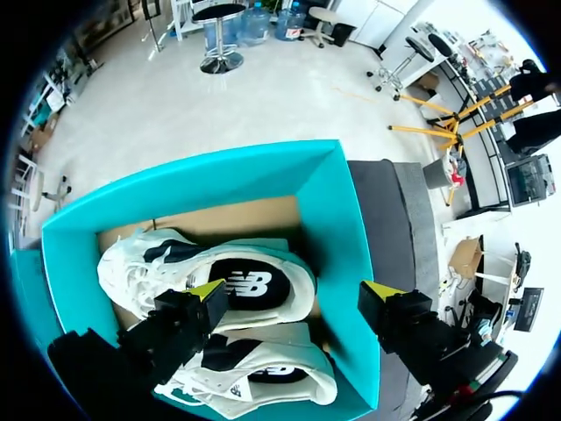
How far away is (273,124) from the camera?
43.69 inches

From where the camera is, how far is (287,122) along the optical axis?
113.2 centimetres

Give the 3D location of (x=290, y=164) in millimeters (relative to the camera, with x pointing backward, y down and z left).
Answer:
(-142, -41, 3)

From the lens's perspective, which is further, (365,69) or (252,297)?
(365,69)

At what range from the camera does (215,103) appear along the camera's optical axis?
1045 mm

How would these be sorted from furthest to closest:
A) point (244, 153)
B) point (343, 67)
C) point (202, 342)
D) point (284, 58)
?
point (343, 67) → point (284, 58) → point (244, 153) → point (202, 342)

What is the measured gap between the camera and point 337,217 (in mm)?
147

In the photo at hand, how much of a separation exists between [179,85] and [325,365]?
1.78m

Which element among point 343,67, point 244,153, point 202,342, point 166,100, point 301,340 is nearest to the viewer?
point 202,342

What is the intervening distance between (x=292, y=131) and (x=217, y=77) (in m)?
0.81

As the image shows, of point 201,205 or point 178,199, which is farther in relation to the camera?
point 201,205

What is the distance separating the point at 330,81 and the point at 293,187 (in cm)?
160.2

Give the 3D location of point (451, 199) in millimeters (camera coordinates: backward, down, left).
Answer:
(-1429, -174, -1677)

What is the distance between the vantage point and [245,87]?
1.11 meters

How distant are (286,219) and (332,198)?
0.11 meters

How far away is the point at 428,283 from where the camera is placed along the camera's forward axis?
0.30 metres

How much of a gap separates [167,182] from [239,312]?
0.436 ft

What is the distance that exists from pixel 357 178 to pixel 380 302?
0.805 ft

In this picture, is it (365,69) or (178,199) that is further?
(365,69)

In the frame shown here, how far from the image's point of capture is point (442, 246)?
130.9 cm

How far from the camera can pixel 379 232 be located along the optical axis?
0.29 meters

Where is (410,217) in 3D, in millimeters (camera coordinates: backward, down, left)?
(-310, 2, -227)

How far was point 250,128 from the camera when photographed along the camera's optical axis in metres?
1.07
